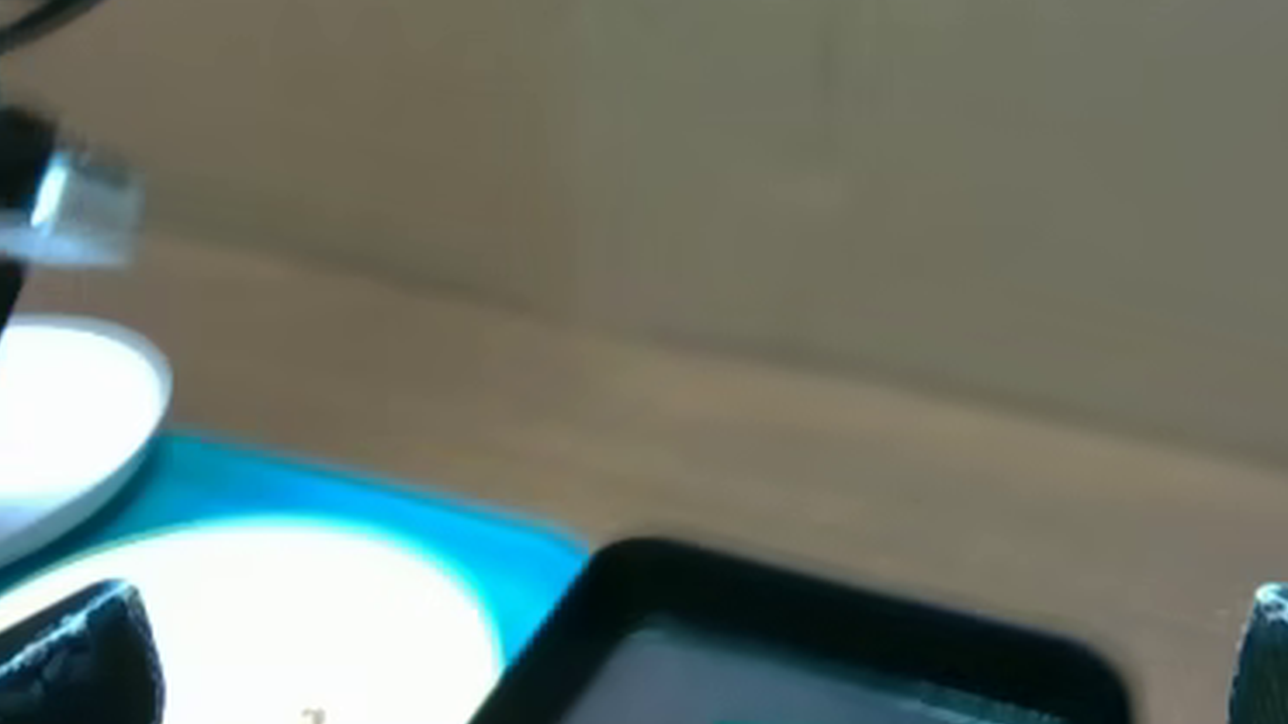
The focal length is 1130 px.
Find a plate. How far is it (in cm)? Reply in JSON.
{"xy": [70, 396], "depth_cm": 52.8}
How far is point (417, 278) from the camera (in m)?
0.761
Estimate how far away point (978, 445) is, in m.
0.581
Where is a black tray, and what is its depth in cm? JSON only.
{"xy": [694, 639], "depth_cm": 41.5}
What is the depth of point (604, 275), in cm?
70.0
